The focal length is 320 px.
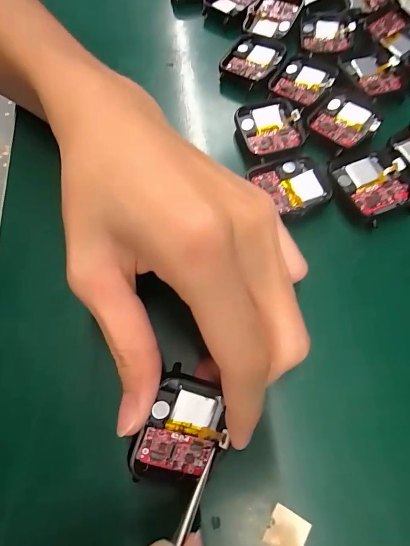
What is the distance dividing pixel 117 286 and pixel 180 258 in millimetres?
41

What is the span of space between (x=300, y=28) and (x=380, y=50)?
5.8 cm

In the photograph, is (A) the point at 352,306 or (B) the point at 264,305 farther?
(A) the point at 352,306

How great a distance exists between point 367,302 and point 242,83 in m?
0.171

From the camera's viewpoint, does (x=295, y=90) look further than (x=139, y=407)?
Yes

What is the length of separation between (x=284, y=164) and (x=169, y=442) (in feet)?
0.517

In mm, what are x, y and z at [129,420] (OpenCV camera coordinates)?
(-29, 56, 122)

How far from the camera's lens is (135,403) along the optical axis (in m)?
0.123

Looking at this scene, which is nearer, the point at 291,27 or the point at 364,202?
the point at 364,202

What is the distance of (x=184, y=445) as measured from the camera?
0.135m

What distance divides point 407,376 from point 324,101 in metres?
0.189

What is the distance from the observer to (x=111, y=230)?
0.390ft

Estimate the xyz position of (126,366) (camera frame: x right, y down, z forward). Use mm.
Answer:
(-31, 37, 125)

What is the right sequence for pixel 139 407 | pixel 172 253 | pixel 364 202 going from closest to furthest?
pixel 172 253 → pixel 139 407 → pixel 364 202

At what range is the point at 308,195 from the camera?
182 millimetres

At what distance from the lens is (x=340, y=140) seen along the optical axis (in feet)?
0.631

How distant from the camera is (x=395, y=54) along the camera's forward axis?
218 millimetres

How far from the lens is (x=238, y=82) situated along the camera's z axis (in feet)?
0.716

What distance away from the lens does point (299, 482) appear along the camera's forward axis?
235 mm

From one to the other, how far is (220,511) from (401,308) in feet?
0.664

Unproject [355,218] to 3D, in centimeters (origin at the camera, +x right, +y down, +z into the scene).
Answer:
(8.3, -3.0, 17.8)

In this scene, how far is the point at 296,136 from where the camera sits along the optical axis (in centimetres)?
19.6

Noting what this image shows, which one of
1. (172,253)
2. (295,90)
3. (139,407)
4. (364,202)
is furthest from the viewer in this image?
(295,90)
